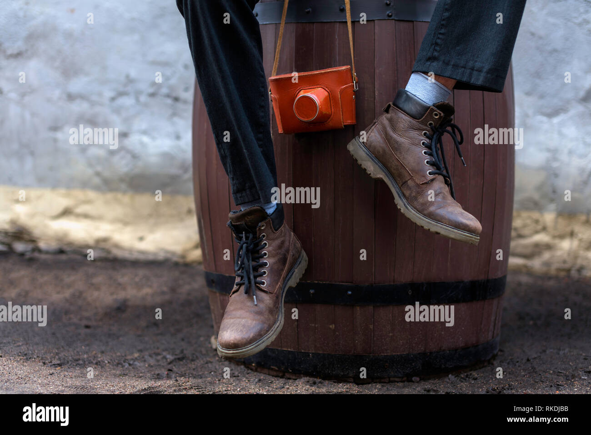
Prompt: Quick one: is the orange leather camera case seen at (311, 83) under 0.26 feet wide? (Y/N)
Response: N

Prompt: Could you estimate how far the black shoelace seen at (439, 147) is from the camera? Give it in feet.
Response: ~5.2 feet

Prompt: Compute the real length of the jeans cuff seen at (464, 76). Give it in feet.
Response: ~0.5 feet

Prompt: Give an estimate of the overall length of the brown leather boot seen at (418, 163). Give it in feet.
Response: ~0.9 feet

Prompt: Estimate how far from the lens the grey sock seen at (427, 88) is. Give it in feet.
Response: ~4.9 feet

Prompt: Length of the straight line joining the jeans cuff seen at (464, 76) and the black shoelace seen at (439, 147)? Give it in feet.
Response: ~0.5 feet

